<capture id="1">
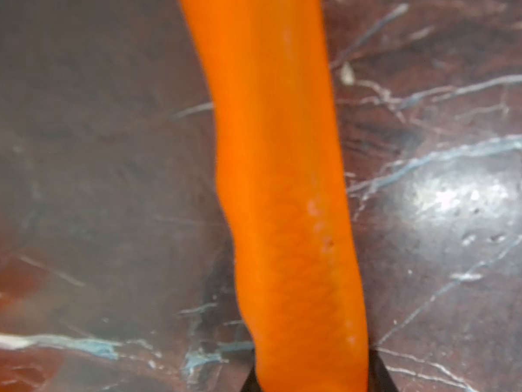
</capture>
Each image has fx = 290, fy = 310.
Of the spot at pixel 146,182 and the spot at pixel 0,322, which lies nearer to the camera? The spot at pixel 146,182 sits closer.
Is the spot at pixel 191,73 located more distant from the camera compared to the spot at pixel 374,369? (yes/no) No.
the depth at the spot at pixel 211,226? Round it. Estimated at 3 in.
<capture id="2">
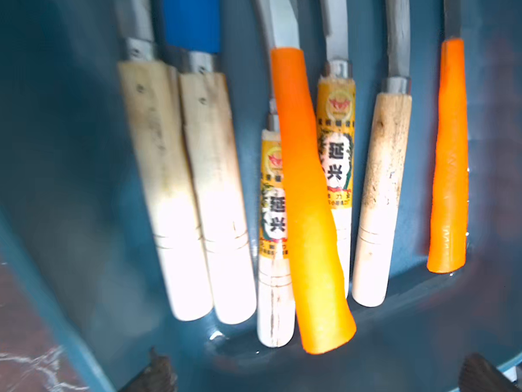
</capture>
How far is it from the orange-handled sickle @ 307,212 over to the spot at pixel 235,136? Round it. roughly 2 in
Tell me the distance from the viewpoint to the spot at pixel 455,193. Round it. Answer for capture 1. Roughly 2 in.
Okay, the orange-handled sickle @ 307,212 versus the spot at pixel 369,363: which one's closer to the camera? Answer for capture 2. The nearer one is the orange-handled sickle @ 307,212.
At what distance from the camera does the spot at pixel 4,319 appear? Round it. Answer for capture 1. It's 4 in away.
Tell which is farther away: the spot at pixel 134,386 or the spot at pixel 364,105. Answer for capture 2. The more distant is the spot at pixel 364,105.
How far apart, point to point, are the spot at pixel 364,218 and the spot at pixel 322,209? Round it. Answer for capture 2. Close to 2 in.
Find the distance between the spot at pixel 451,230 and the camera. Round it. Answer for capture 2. 7 in, roughly.
